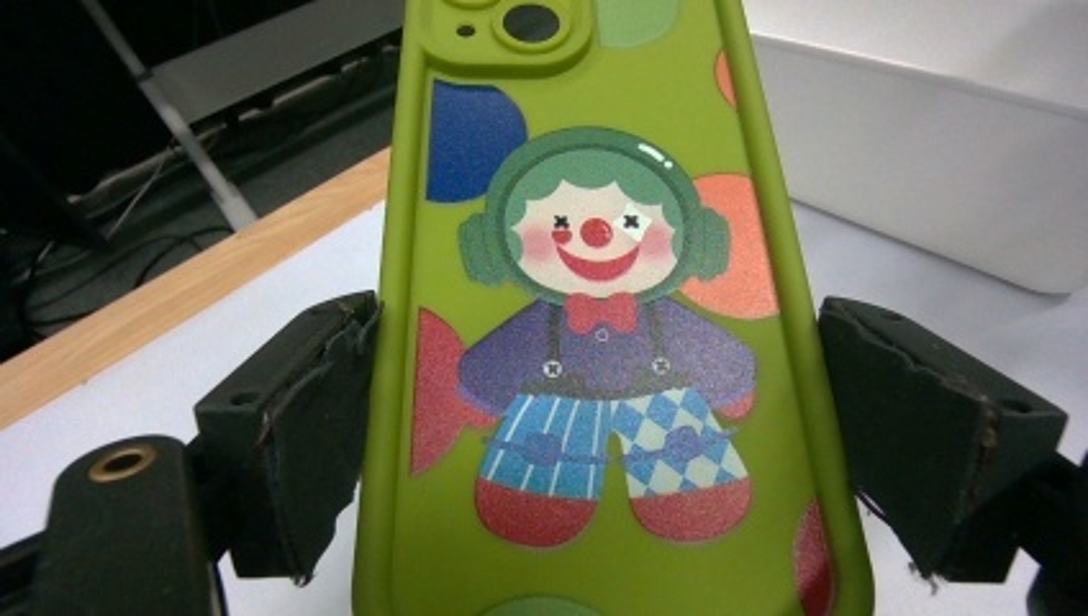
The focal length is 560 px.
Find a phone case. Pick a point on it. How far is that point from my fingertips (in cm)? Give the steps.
Where the fingertips would meet: pixel (595, 340), depth ≈ 11.2 cm
Phone case: pixel (606, 470), depth ≈ 7.7 cm
Ahead = object depth - fingertip depth = 7.7 - 11.2 = -3.5 cm
Right of the fingertips ≈ -0.2 cm
Down from the fingertips ≈ 1.6 cm
Straight-line distance = sqrt(ahead^2 + right^2 + down^2) = sqrt((-3.5)^2 + (-0.2)^2 + 1.6^2) = 3.9 cm
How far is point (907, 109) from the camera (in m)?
0.247
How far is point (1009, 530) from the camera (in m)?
0.061
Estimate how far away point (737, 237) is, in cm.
9.1
